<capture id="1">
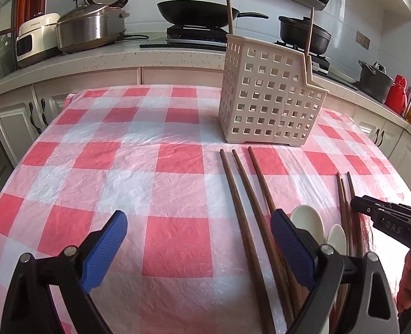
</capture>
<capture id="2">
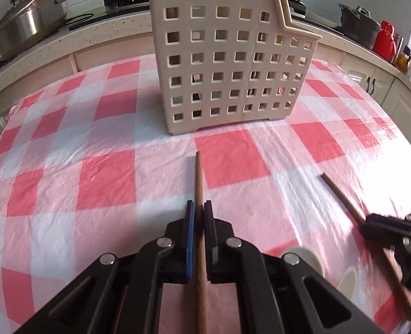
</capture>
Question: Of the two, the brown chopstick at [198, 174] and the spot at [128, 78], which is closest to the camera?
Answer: The brown chopstick at [198, 174].

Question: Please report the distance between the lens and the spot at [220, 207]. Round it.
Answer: 0.14 m.

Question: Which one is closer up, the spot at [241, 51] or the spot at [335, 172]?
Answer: The spot at [241, 51].

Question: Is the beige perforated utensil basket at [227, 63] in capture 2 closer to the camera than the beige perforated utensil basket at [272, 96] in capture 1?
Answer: Yes.

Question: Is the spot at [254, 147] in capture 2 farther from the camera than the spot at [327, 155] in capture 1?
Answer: No.

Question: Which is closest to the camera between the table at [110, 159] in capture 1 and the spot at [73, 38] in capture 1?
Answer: The table at [110, 159] in capture 1.

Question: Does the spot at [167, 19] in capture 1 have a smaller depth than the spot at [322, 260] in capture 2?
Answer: No.

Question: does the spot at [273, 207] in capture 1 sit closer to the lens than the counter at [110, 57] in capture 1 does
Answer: Yes.

